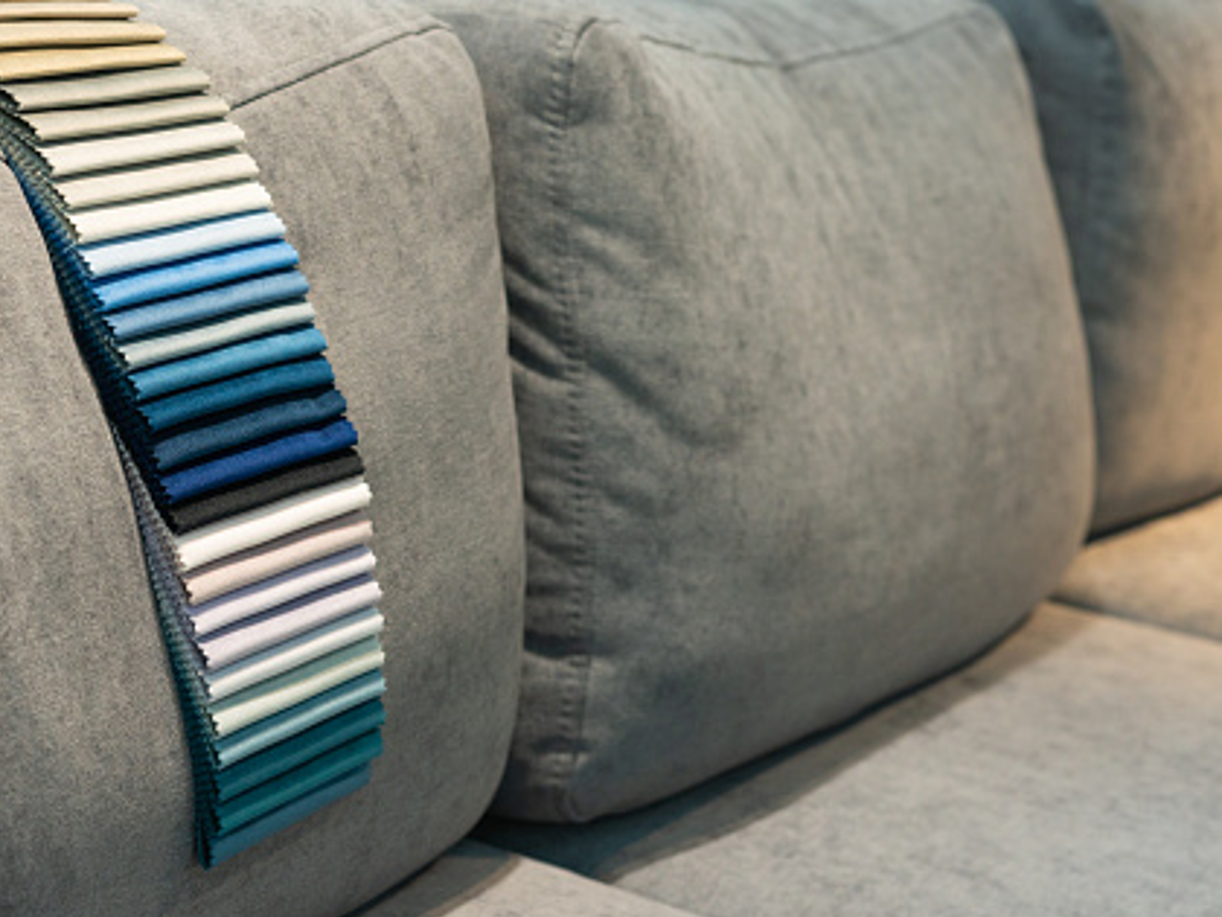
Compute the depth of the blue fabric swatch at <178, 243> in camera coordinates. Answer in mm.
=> 1296
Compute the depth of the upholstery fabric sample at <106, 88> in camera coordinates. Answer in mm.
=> 1313
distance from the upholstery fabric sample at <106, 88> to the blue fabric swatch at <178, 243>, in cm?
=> 9.4
